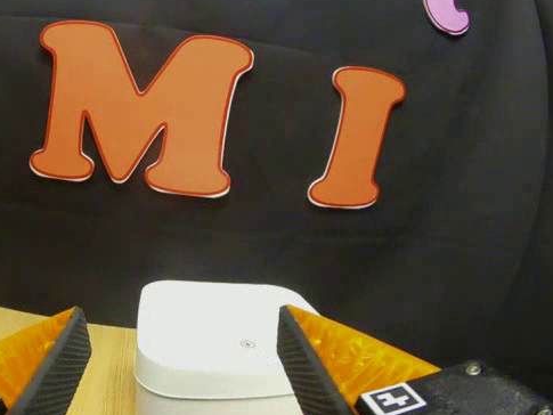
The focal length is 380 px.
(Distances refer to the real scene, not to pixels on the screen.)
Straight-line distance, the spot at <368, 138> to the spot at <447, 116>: 22.1 centimeters.
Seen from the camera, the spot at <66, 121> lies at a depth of 49.1 centimeters.
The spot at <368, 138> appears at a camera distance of 66.1 centimeters.
